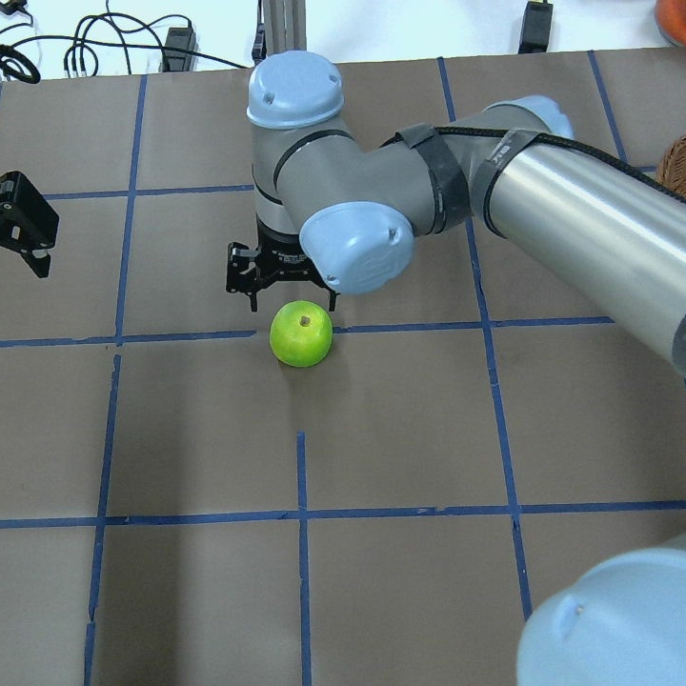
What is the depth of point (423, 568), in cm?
75.2
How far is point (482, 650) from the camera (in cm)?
71.6
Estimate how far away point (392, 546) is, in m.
0.768
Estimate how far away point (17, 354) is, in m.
0.896
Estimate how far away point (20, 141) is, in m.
1.044
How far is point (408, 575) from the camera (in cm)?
75.0
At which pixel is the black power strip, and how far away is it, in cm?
(178, 37), 121.3 cm
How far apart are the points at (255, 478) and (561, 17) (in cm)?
99.7
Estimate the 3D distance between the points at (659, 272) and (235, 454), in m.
0.564
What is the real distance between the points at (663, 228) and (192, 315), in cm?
63.2
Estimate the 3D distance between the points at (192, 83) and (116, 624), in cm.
81.3
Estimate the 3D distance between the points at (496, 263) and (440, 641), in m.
0.487
